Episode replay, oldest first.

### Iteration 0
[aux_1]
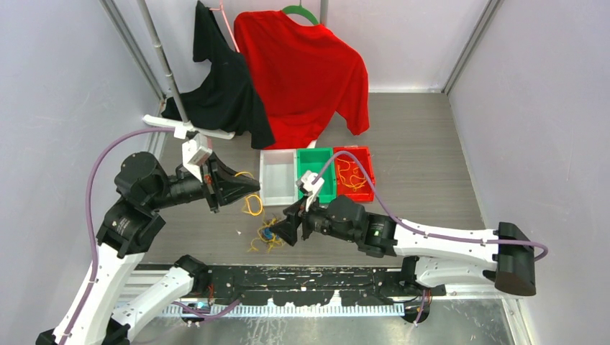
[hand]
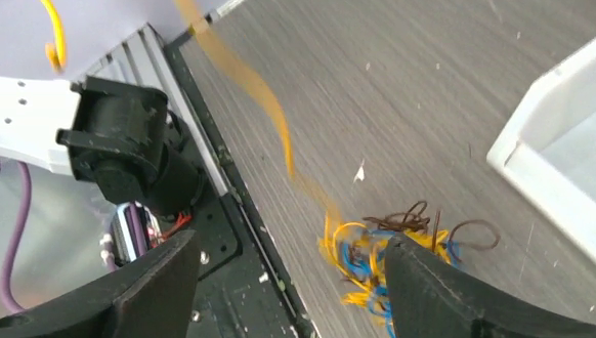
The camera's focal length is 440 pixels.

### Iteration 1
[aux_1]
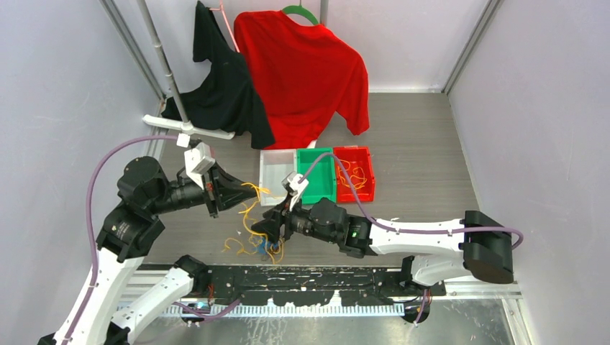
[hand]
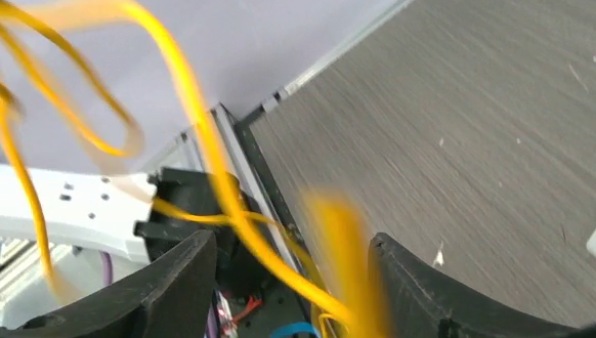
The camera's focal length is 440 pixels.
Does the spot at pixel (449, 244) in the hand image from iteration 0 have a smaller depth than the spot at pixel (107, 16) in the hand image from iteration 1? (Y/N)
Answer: Y.
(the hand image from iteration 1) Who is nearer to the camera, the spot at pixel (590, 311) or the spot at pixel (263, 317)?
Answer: The spot at pixel (590, 311).
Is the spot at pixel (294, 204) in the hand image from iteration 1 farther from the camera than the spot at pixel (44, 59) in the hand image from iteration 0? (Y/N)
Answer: N.
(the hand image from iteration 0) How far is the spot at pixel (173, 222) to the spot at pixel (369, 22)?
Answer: 29.4 centimeters.
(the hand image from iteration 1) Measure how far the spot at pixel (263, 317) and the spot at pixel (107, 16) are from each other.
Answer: 41.3 centimeters.
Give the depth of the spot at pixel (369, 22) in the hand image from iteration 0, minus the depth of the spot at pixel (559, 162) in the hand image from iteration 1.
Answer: 11.9 centimeters.
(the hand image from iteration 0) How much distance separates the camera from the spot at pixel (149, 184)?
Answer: 37.7 centimeters.
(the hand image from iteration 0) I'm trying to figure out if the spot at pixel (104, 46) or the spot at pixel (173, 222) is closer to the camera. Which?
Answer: The spot at pixel (173, 222).
